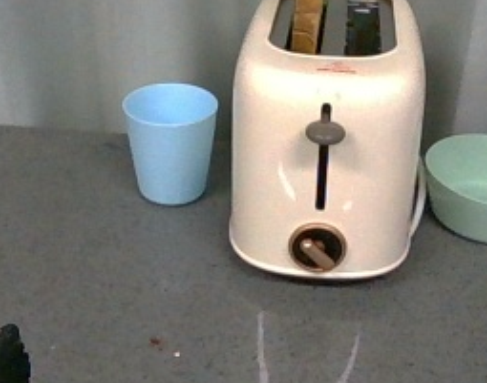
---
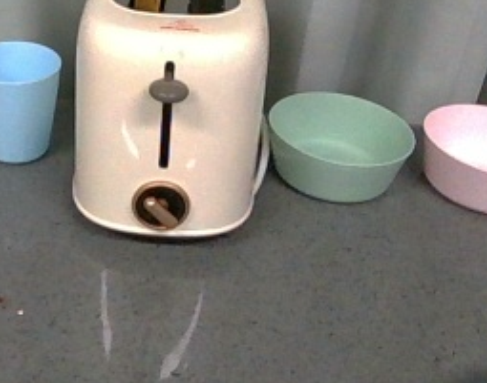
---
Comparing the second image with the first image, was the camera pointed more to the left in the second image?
No.
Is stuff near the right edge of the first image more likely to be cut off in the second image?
No.
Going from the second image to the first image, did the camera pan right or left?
Left.
